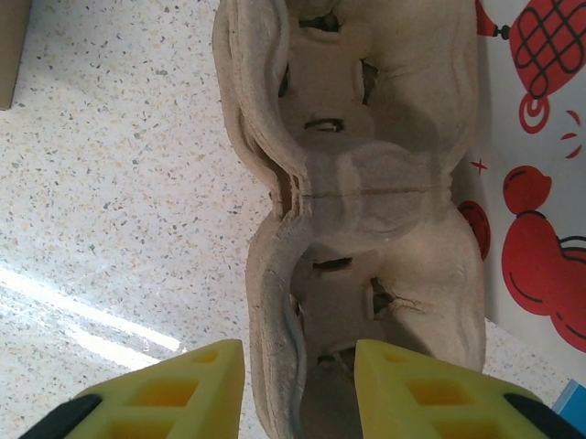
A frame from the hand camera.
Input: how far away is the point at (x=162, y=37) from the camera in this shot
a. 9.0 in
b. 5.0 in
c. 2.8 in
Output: a.
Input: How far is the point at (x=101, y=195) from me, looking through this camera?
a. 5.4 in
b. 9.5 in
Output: b.
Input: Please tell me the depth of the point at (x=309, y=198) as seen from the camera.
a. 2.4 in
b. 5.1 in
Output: b.
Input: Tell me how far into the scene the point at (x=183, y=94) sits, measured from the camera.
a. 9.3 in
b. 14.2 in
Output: a.
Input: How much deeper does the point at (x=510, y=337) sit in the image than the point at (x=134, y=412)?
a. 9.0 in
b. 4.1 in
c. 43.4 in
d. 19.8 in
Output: a.
